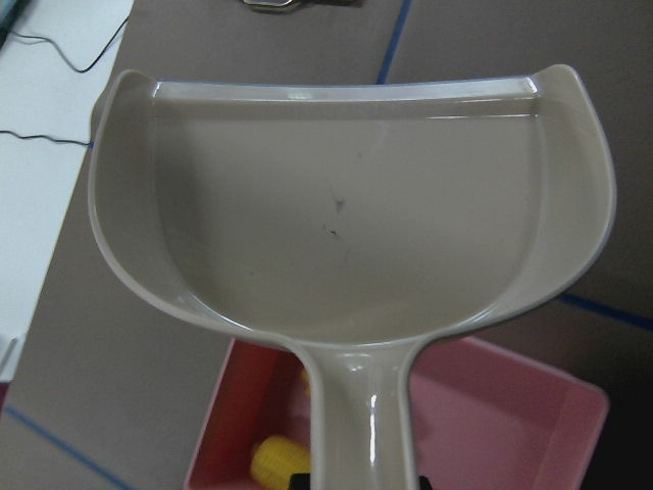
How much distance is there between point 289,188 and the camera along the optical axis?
0.814 ft

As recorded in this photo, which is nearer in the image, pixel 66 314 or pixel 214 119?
pixel 214 119

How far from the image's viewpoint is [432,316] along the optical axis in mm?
220

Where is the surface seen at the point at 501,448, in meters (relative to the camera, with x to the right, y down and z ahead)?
(0.169, 0.195, 0.460)

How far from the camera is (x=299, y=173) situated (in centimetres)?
25.1

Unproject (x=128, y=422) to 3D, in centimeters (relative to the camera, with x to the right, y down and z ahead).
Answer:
(-24.6, 21.5, 58.6)

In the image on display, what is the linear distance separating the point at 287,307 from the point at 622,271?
37.5 centimetres

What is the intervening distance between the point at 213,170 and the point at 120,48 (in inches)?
19.99

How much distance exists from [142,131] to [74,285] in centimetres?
45.8

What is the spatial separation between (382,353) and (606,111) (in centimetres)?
44.1

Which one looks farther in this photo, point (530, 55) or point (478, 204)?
point (530, 55)

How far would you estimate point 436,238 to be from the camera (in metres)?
0.237

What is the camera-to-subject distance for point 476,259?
0.232 metres

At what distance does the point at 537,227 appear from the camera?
238 millimetres

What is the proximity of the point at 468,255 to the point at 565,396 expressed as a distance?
0.898 feet

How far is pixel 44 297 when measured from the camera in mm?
643

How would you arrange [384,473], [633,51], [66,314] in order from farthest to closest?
[66,314] → [633,51] → [384,473]

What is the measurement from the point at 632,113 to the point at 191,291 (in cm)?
45.8

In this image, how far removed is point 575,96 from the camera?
0.247 metres

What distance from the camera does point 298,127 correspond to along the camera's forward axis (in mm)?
261

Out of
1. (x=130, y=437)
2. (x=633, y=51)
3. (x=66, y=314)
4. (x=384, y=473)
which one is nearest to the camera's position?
(x=384, y=473)

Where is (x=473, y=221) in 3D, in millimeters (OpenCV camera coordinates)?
(75, -14, 241)

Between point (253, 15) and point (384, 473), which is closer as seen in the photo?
point (384, 473)
